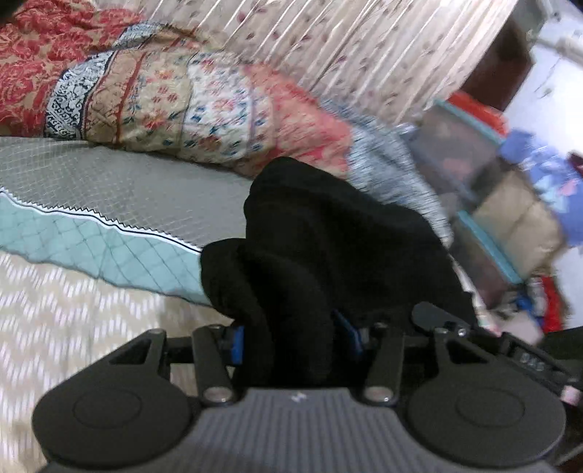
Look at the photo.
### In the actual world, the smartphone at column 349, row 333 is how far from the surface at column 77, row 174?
No smartphone visible

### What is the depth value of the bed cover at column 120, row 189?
31.3 centimetres

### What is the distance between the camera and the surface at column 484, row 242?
78.5 centimetres

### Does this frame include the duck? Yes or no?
No

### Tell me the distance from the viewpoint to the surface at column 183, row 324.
24.6 centimetres

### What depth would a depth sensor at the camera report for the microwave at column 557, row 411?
Not in this picture

